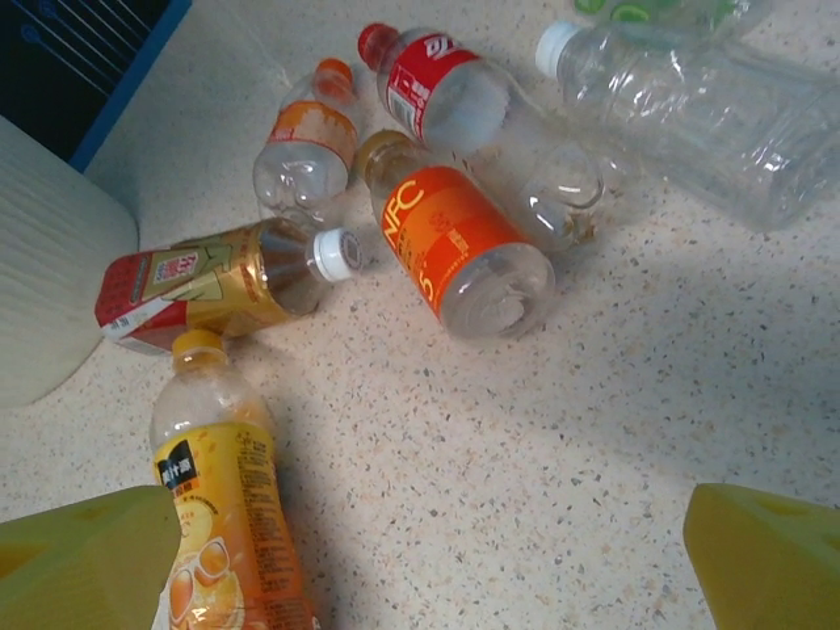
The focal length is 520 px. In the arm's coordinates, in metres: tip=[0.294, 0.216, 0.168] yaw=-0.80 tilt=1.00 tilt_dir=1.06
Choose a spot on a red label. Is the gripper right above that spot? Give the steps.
Red label: pixel (408, 100)
Where the gripper would land: (579, 554)
Gap right in the picture: about -0.054 m
Gap up in the picture: about 0.243 m
Picture right, in the arm's axes = (cos(yaw), sin(yaw)) = (cos(-0.80), sin(-0.80)) = (0.697, -0.717)
Picture up, in the arm's axes = (-sin(yaw), cos(yaw)) = (0.717, 0.697)
Move = gap right * picture right + gap up * picture up = -0.054 * (0.697, -0.717) + 0.243 * (0.717, 0.697) = (0.137, 0.208) m
Target = tip + move = (0.294, 0.216) + (0.137, 0.208) = (0.431, 0.424) m
Distance to move = sqrt(0.137^2 + 0.208^2) = 0.249 m
Lined up (within 0.02 m)? 0.249 >= 0.02, so no
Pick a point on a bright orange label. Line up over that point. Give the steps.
Bright orange label: pixel (453, 243)
Where the gripper would land: (579, 554)
Gap right in the picture: about -0.027 m
Gap up in the picture: about 0.126 m
Picture right, in the arm's axes = (cos(yaw), sin(yaw)) = (cos(-0.80), sin(-0.80)) = (0.697, -0.717)
Picture up, in the arm's axes = (-sin(yaw), cos(yaw)) = (0.717, 0.697)
Move = gap right * picture right + gap up * picture up = -0.027 * (0.697, -0.717) + 0.126 * (0.717, 0.697) = (0.072, 0.107) m
Target = tip + move = (0.294, 0.216) + (0.072, 0.107) = (0.366, 0.323) m
Distance to move = sqrt(0.072^2 + 0.107^2) = 0.129 m
Lined up to begin with (within 0.02 m)? 0.129 >= 0.02, so no
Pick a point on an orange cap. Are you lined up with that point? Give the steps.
Orange cap: pixel (200, 341)
Where the gripper would land: (579, 554)
Gap right in the picture: about -0.205 m
Gap up in the picture: about 0.124 m
Picture right, in the arm's axes = (cos(yaw), sin(yaw)) = (cos(-0.80), sin(-0.80)) = (0.697, -0.717)
Picture up, in the arm's axes = (-sin(yaw), cos(yaw)) = (0.717, 0.697)
Move = gap right * picture right + gap up * picture up = -0.205 * (0.697, -0.717) + 0.124 * (0.717, 0.697) = (-0.054, 0.233) m
Target = tip + move = (0.294, 0.216) + (-0.054, 0.233) = (0.240, 0.449) m
Distance to move = sqrt((-0.054)^2 + 0.233^2) = 0.239 m
Lined up (within 0.02 m)? 0.239 >= 0.02, so no
